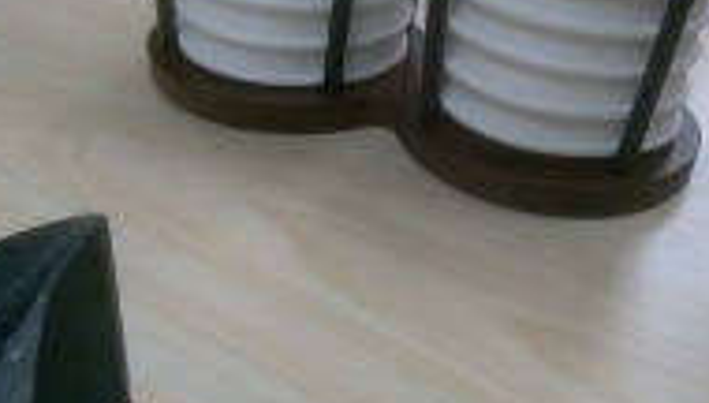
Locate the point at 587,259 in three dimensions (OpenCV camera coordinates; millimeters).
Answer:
(67, 16, 226)

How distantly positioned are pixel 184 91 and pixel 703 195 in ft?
0.578

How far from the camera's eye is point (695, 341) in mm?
200

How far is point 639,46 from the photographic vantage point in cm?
22.0

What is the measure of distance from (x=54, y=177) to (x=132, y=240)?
0.042 m

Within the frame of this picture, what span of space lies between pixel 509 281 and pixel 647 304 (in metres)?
0.037

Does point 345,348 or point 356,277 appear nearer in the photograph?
point 345,348

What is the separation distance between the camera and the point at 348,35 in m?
0.268

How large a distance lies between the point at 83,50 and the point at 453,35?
0.153 m

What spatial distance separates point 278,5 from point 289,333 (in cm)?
11.1

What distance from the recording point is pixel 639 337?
200 millimetres

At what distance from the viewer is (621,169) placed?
0.785 feet

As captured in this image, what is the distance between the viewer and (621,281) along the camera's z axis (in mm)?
218

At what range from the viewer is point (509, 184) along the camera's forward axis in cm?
24.1

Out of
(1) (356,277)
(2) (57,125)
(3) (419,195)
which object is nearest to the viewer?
(1) (356,277)

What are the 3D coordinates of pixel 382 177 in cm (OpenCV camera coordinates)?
(1.0, -0.8, 25.7)

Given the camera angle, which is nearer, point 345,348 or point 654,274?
point 345,348

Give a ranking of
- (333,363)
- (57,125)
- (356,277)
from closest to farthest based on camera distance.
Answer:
(333,363), (356,277), (57,125)

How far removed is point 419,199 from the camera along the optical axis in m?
0.247

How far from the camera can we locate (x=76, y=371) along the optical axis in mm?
85

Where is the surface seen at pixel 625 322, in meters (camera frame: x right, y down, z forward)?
(0.070, 0.031, 0.204)

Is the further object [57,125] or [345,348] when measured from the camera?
[57,125]
